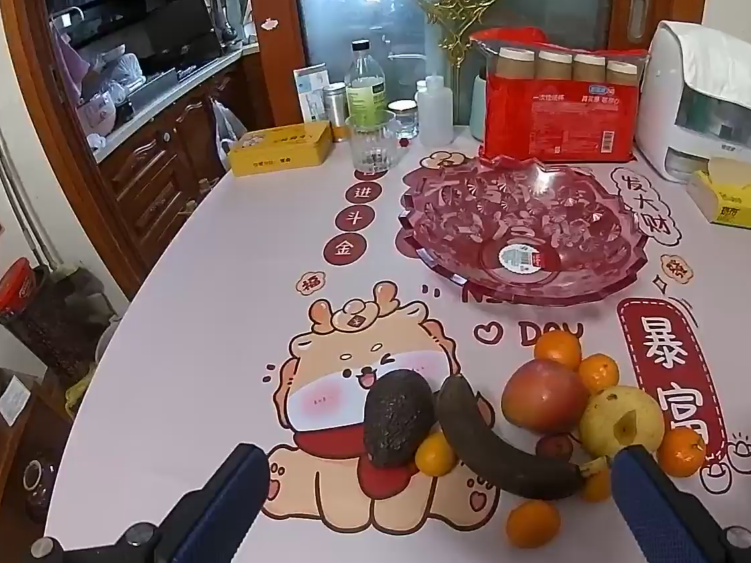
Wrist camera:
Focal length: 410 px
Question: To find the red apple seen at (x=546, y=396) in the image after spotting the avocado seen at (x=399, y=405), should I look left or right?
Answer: right

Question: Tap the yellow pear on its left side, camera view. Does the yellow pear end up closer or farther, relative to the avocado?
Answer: farther

